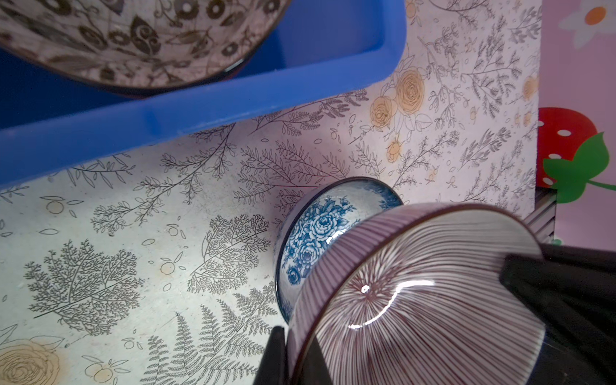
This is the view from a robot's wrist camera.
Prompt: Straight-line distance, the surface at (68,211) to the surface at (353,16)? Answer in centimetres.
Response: 19 centimeters

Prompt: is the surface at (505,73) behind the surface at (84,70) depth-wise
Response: yes

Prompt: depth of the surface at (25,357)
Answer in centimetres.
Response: 14 centimeters

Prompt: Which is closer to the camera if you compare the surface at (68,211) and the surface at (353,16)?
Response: the surface at (353,16)

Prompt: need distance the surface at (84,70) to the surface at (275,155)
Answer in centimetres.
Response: 13 centimeters

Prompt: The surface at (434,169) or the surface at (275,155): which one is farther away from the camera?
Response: the surface at (434,169)

